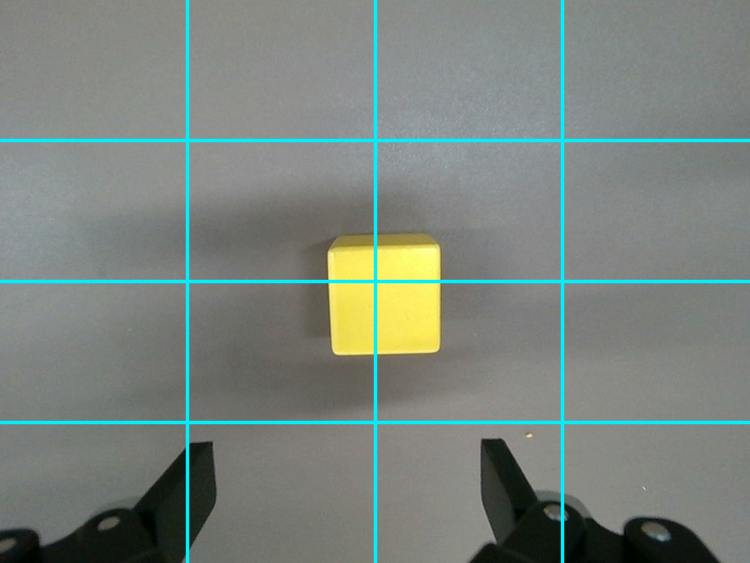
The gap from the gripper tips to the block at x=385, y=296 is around 2.6 inches.
